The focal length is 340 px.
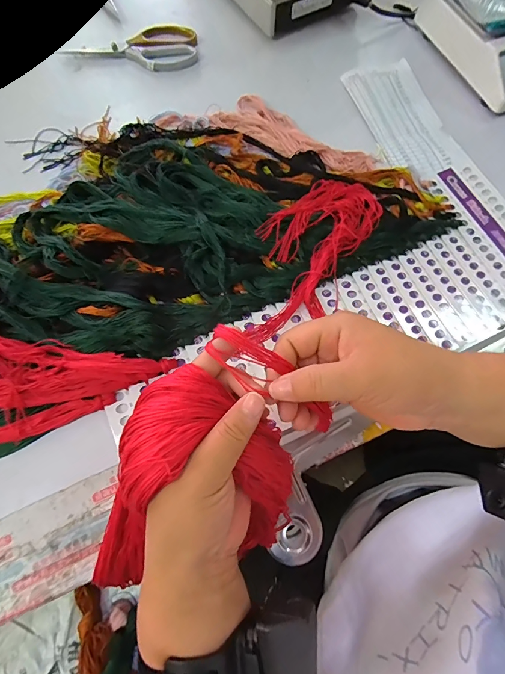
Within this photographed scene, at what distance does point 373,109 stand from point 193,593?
2.029 ft

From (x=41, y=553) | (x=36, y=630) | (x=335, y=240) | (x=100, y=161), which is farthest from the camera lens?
(x=36, y=630)

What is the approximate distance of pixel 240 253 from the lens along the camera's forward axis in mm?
392

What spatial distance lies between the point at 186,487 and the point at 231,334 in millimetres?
92

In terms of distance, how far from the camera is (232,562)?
0.710ft

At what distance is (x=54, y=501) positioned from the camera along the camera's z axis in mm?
328

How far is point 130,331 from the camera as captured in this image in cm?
35.3

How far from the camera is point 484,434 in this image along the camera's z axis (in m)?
0.22

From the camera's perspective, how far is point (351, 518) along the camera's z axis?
0.38 metres

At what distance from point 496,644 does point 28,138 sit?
707 mm

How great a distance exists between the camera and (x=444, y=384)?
0.648 feet

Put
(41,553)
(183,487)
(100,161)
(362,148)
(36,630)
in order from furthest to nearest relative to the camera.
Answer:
1. (36,630)
2. (362,148)
3. (100,161)
4. (41,553)
5. (183,487)

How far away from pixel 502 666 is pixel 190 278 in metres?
0.36

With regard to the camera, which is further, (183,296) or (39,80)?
(39,80)

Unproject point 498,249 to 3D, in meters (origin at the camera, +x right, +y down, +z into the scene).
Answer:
(0.306, -0.109, 0.426)

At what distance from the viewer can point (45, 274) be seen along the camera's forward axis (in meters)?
0.38

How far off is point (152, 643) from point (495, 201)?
1.887 feet

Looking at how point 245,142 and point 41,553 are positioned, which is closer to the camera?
point 41,553

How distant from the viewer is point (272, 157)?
463 millimetres

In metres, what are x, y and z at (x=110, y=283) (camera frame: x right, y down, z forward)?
(-0.158, -0.060, 0.383)

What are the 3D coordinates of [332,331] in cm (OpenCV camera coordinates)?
(5.2, -0.4, 22.1)

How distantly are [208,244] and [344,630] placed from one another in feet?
1.23

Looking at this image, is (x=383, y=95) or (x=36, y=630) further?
(x=36, y=630)
